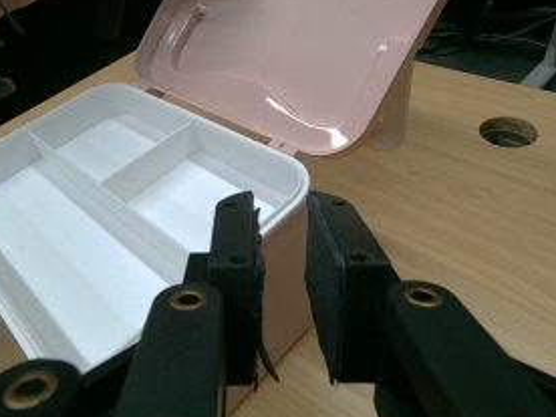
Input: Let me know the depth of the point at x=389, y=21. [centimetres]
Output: 26.7
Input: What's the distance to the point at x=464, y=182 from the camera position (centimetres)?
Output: 39.9
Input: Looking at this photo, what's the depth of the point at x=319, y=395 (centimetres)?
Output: 28.3
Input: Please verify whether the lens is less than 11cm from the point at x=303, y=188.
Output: No
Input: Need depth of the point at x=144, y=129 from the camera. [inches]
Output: 12.9
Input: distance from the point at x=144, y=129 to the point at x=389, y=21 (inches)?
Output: 7.4
